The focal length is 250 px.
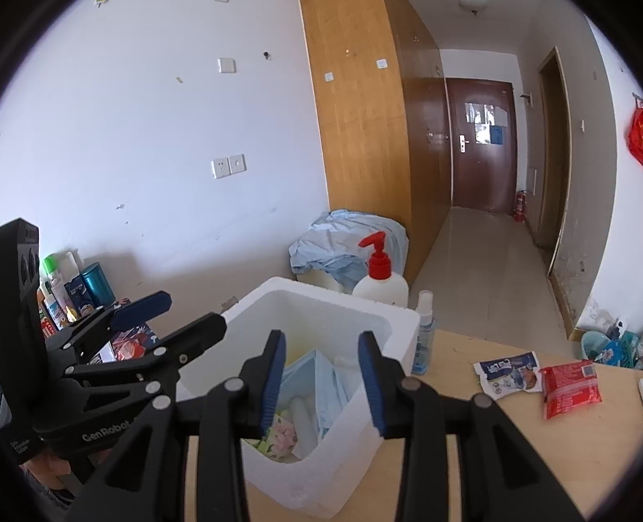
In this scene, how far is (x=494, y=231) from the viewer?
8.098 feet

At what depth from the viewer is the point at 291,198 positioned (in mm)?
1411

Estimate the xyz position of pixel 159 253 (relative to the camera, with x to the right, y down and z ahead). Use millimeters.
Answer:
(-637, -36, 829)

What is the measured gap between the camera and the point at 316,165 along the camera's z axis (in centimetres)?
154.0

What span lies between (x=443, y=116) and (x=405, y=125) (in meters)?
1.754

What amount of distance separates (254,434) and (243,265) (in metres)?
1.204

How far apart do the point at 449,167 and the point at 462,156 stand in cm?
43.7

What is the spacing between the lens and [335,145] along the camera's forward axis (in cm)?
149.8

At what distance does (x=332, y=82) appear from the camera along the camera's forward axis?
127.9 centimetres

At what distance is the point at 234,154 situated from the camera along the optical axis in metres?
1.040

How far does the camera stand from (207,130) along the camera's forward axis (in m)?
0.894

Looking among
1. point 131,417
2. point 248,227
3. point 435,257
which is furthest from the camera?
point 435,257

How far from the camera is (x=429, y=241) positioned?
6.905ft

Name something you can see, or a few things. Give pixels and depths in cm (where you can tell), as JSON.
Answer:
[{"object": "red packet", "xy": [571, 387]}, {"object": "small spray bottle", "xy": [424, 334], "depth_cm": 28.7}, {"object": "floral packet", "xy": [282, 436], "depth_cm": 21.4}, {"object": "wooden table", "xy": [537, 447]}, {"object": "white-blue packet", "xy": [510, 373], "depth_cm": 25.3}]

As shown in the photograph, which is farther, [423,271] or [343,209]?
[423,271]

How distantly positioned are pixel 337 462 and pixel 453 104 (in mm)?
4009

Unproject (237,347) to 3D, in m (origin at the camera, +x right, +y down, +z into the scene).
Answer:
(-0.086, 0.087, 0.232)

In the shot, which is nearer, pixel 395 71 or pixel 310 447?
pixel 310 447
